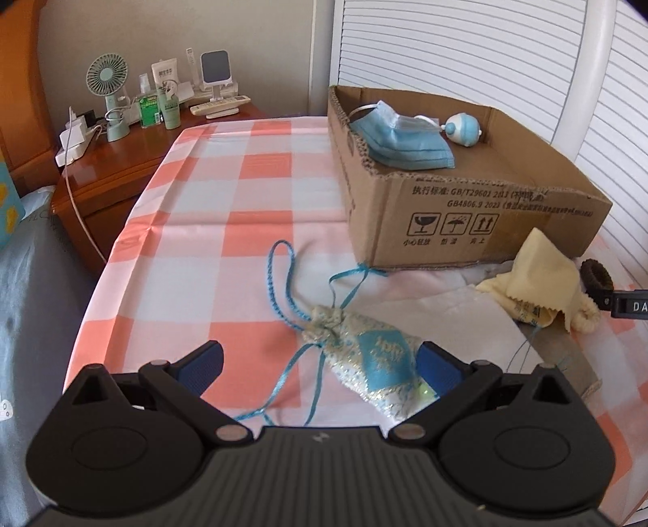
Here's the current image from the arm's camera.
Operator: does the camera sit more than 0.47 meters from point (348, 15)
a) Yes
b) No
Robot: a
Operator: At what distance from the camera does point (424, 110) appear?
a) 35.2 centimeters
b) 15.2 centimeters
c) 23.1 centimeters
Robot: a
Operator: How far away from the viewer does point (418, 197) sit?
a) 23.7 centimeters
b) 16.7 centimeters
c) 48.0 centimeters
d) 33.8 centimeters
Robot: b
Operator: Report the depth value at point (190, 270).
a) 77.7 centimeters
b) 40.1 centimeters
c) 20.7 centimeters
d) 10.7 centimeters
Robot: c
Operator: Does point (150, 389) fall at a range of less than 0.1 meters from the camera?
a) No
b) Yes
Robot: b
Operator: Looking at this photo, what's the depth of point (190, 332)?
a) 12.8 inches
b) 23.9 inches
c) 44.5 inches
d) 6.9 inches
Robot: d
